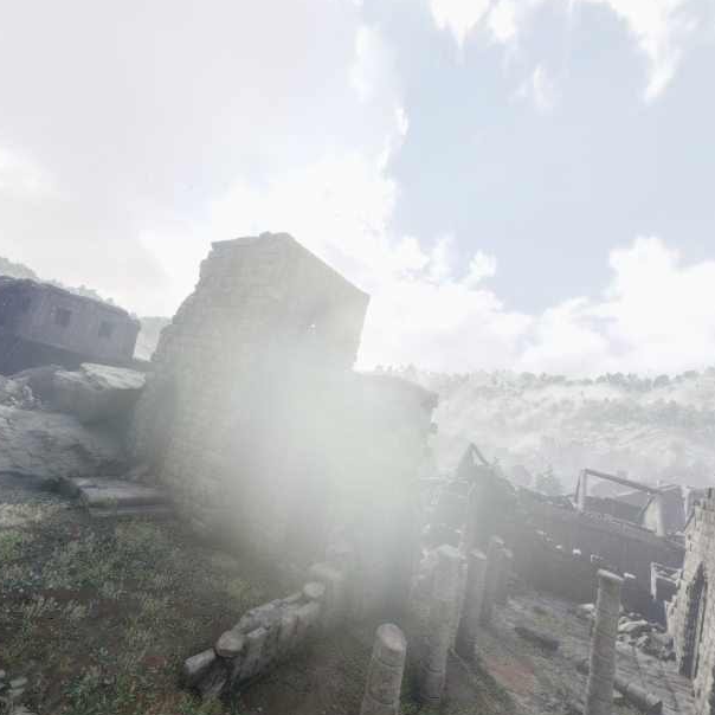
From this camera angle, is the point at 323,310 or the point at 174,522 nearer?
the point at 174,522

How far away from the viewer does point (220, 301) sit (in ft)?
47.7

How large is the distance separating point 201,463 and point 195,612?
5.09 meters

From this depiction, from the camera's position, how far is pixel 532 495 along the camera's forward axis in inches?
1105

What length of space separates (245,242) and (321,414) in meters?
7.50

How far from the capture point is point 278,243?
13.5 metres

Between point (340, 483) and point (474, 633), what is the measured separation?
619cm

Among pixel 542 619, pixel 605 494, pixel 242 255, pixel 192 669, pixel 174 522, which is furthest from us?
pixel 605 494

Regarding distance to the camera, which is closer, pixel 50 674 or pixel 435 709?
pixel 50 674

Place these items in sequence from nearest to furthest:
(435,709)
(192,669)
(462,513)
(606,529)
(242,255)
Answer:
1. (192,669)
2. (435,709)
3. (242,255)
4. (606,529)
5. (462,513)

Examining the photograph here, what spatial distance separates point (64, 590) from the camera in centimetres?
756

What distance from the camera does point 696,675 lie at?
12658 millimetres

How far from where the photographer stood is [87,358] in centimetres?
2472

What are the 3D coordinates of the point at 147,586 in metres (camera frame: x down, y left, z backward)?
(5.07, 4.65, -8.52)

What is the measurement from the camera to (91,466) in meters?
13.7

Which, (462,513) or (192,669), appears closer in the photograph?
(192,669)

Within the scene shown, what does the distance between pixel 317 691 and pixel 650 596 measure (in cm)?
1984

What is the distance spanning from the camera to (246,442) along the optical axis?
13.0 m

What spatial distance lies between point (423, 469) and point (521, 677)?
36.9m

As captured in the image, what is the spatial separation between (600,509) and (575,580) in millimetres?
15547

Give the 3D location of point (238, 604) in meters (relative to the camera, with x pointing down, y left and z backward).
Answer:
(5.92, 2.85, -9.21)

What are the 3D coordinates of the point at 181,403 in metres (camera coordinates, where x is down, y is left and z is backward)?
(1.69, 6.50, -14.16)

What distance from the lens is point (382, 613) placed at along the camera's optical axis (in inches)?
481
